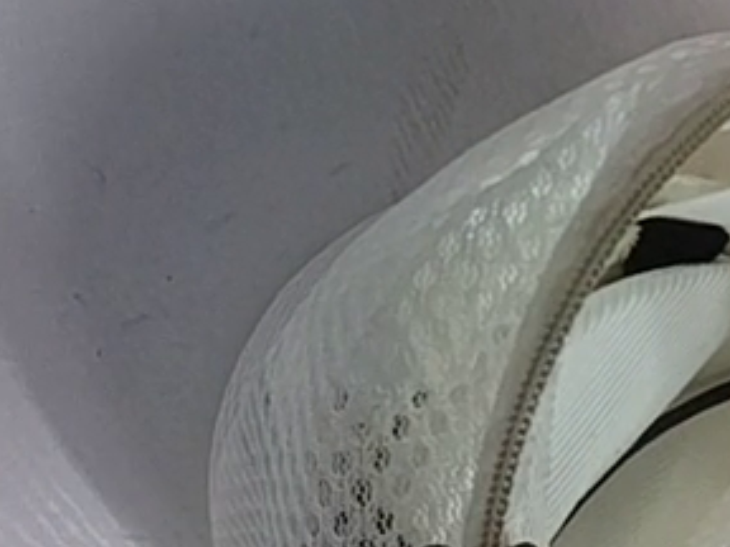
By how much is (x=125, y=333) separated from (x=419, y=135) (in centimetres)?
8.9

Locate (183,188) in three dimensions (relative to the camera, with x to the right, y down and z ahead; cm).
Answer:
(-4.3, -1.9, 20.2)

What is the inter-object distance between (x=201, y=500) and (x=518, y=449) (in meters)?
0.141

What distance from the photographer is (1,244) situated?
19.1 centimetres

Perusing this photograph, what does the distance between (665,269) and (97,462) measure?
138mm

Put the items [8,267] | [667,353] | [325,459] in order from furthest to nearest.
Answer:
[8,267]
[667,353]
[325,459]

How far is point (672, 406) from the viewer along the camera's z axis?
0.186m

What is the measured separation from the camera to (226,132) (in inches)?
8.04

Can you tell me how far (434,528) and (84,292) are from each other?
12.5 centimetres

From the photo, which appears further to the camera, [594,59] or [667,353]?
[594,59]

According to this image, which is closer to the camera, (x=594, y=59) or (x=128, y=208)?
(x=128, y=208)

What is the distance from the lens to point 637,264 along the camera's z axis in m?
0.164

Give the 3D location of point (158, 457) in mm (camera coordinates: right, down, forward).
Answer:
(-51, 45, 207)

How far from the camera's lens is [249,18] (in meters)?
0.203

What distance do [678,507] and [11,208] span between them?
161 millimetres

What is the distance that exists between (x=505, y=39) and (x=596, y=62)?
30 millimetres

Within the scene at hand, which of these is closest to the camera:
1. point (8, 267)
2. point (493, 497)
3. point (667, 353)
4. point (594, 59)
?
point (493, 497)

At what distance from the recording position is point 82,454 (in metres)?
0.200

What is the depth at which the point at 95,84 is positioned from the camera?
19.4cm

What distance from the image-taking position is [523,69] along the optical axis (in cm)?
22.8

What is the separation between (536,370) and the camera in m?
0.089

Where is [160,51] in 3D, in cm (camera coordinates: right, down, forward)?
(-4.9, -5.1, 19.7)
